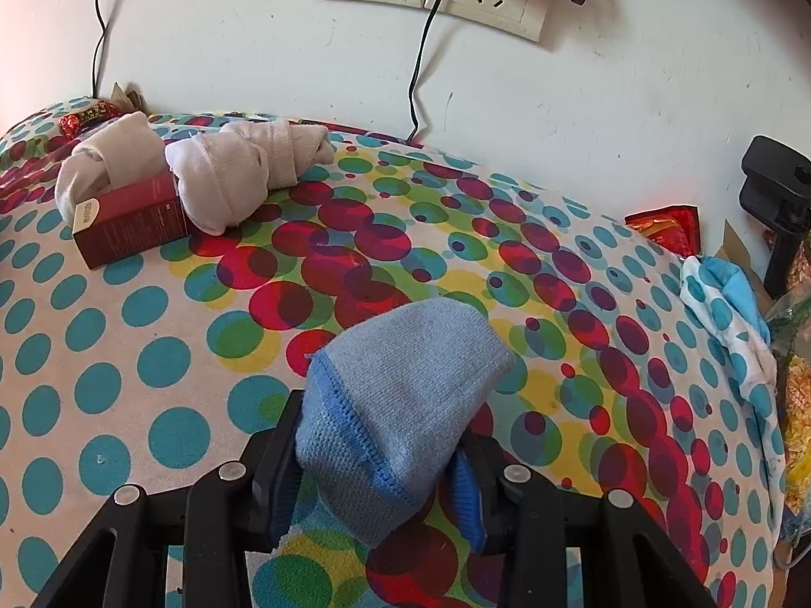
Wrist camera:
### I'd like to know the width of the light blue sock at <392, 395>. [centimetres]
4.3 centimetres

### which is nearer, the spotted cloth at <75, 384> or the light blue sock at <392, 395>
the light blue sock

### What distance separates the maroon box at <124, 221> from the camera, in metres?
0.144 metres

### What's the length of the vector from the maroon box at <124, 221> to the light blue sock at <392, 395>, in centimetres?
15.3 centimetres

